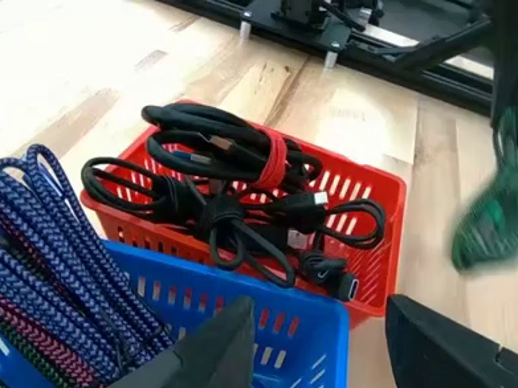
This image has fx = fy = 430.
- How deep is the blue basket near column 188, row 289 relative to the fingertips, in the gripper's pointing direction in millimetres?
- 71 mm
- How deep is the red basket near column 353, row 180 relative to the fingertips, in the gripper's pointing direction in millimetres?
- 175 mm
- Lateral offset, tool tip to the blue basket near column 188, row 289 in millimetres?
- left by 52 mm
- gripper to the red basket near column 353, row 180: go left or go right?
- right
